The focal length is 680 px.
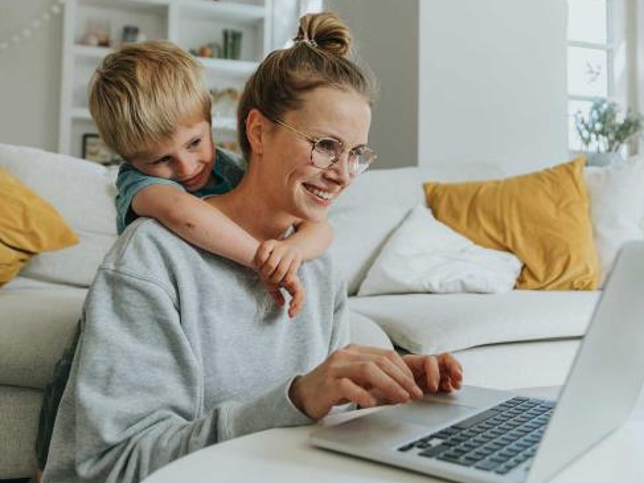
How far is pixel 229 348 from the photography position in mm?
868

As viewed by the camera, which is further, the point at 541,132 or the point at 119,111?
the point at 541,132

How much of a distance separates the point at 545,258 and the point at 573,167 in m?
0.38

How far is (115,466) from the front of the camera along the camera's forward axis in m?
0.70

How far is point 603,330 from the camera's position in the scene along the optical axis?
0.49 metres

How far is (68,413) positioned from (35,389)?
0.63 m

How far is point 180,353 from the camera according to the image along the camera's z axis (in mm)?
789

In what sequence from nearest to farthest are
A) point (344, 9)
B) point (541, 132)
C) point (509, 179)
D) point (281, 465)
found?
1. point (281, 465)
2. point (509, 179)
3. point (541, 132)
4. point (344, 9)

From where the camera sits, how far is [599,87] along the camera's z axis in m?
4.30

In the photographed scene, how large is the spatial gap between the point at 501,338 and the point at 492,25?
7.43 ft

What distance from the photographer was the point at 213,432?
0.69 m

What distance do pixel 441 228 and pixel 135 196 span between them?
133cm

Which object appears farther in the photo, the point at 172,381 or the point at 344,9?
the point at 344,9

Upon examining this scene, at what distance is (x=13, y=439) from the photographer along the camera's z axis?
1308 millimetres

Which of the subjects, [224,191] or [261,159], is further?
[224,191]

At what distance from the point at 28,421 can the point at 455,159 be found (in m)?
2.50

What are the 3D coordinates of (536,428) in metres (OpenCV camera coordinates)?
(0.21, 0.18, 0.64)

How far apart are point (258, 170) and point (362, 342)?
676 mm

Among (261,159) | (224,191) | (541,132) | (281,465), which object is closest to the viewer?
(281,465)

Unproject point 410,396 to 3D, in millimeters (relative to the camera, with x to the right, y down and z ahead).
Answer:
(94, 164, 714)

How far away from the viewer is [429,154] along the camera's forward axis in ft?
10.9

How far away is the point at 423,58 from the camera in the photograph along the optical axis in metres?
3.29

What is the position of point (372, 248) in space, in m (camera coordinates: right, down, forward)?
(0.16, 0.02, 2.20)
